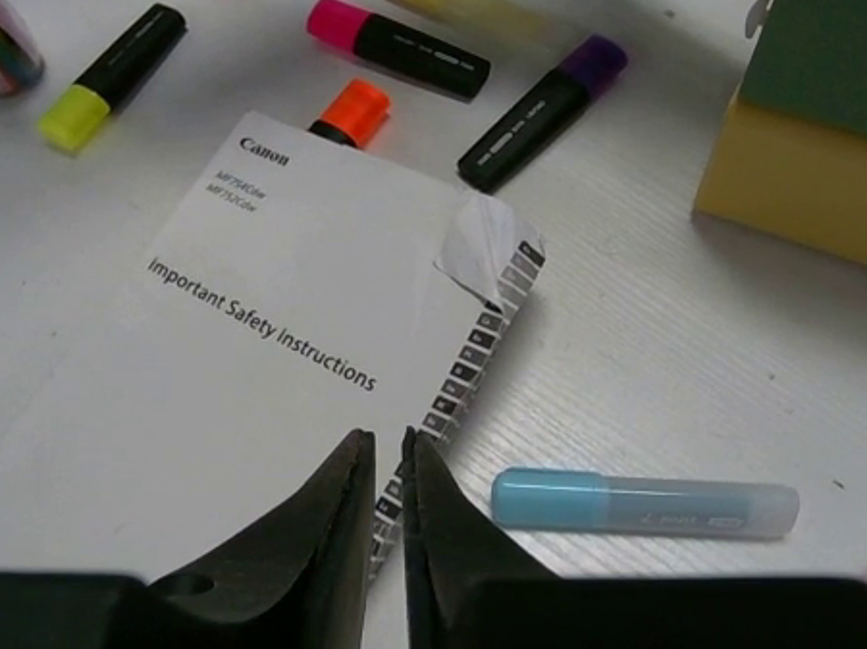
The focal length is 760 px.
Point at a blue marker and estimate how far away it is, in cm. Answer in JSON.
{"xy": [555, 499], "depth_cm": 29.8}
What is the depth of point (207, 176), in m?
0.377
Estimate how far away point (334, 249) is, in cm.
34.5
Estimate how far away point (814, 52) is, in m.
0.254
